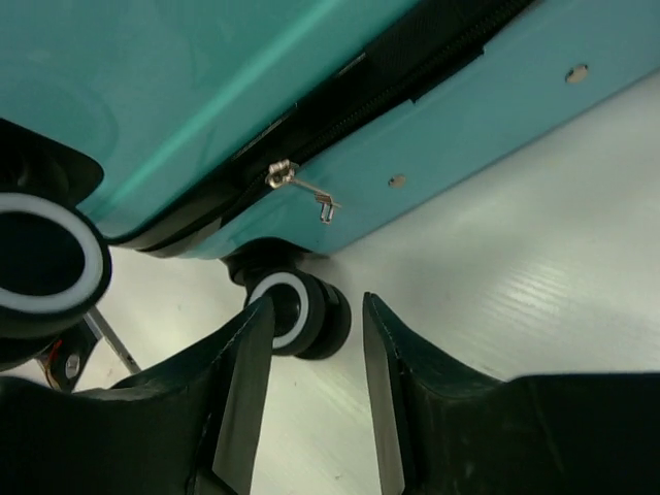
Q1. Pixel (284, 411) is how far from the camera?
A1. 28.0cm

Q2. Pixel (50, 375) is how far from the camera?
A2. 49.1cm

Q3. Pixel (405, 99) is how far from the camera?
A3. 15.8cm

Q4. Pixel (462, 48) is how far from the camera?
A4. 14.1cm

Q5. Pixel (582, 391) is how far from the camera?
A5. 3.2cm

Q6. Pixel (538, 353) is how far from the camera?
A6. 19.9cm

